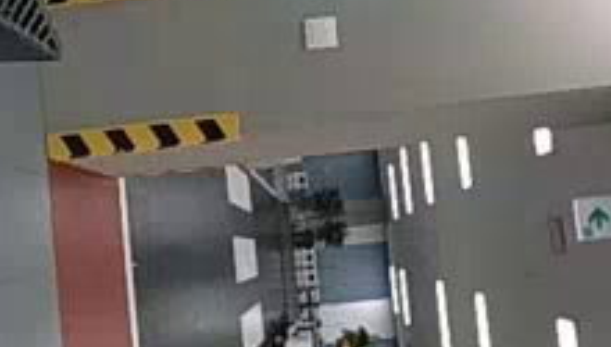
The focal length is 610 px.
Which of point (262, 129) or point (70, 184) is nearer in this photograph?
point (262, 129)

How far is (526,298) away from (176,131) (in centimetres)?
374.1

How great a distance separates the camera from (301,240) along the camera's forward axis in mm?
10659

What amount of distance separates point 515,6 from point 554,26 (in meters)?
0.165

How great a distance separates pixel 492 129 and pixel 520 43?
64.7 cm

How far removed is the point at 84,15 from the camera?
98.82 inches

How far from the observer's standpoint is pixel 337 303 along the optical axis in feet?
34.354

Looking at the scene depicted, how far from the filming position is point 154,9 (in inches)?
98.33

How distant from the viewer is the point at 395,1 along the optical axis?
2.447m

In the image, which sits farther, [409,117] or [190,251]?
[190,251]

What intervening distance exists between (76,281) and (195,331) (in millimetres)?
2190

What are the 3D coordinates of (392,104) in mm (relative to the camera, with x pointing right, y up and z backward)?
(336, 265, -2385)

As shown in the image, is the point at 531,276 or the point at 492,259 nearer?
the point at 531,276

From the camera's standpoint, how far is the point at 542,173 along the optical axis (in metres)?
4.445

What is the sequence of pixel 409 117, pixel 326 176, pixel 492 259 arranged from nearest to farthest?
pixel 409 117, pixel 492 259, pixel 326 176

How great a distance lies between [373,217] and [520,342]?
5.473 metres

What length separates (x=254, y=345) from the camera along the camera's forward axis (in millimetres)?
7581

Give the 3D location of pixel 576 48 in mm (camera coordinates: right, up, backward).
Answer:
(1028, 472, -2378)

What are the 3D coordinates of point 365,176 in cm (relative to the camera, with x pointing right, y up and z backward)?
(104.1, -6.6, -1075.2)

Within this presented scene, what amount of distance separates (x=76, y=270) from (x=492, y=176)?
408.8 cm

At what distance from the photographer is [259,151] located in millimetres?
2846

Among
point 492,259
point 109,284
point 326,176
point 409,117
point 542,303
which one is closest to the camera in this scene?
point 409,117

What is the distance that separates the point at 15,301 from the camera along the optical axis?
6.698 feet
